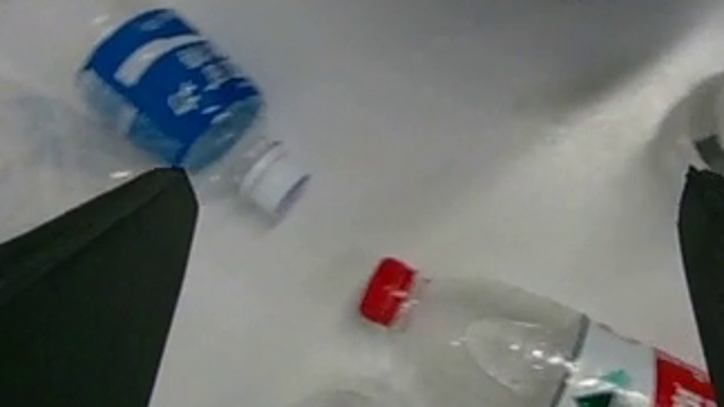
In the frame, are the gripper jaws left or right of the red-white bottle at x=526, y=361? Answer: Left.
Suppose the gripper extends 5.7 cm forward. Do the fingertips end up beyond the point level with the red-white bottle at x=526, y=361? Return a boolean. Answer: False
